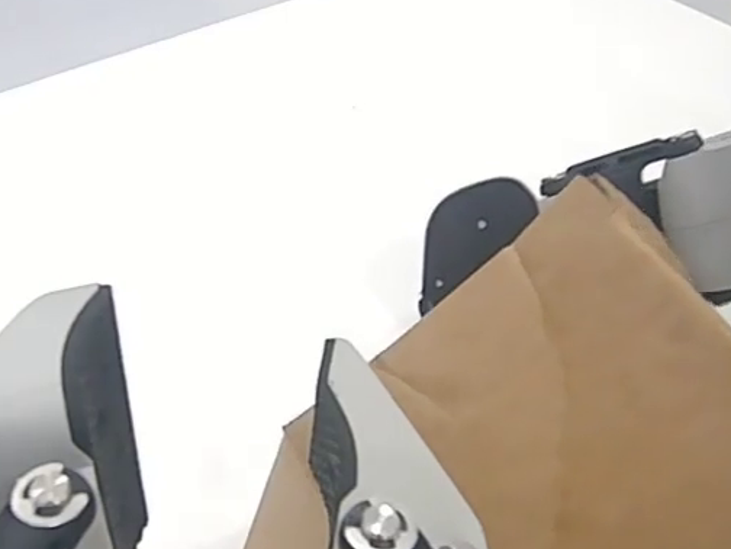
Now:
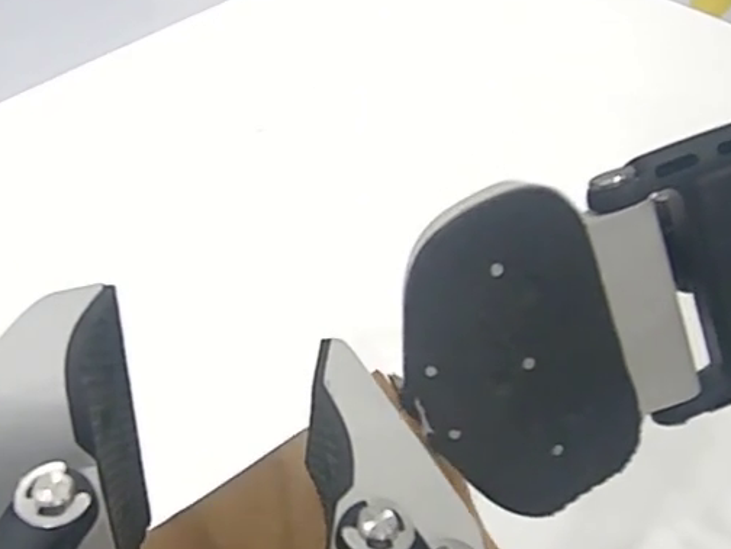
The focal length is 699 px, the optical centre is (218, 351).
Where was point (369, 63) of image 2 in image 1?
[457, 56]
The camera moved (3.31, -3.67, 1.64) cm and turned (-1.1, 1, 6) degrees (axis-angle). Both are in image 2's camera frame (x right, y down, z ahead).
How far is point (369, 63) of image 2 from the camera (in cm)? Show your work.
Same point in image 1: (457, 56)
Lens distortion: small
With the camera's turn undone = (457, 56) rotated by (1.1, -1, -6) degrees = (413, 19)
Disparity in x = 413 - 369 = 44 px
Pixels from centre = 413 - 218 = 195 px
Depth = (focal length * move right - pixels from centre * move ahead) / disparity = (699 * 3.31 - 195 * 1.64) / 44 = (2313.69 - 319.8) / 44 = 1993.89 / 44 = 45.3 cm
